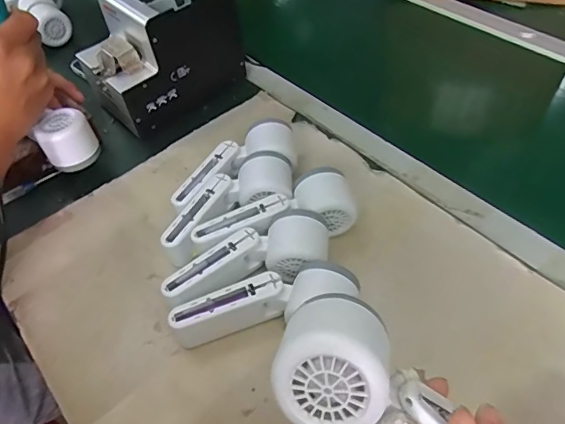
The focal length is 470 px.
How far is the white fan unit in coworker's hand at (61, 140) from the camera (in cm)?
54.6
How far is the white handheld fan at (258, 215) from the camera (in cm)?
48.3
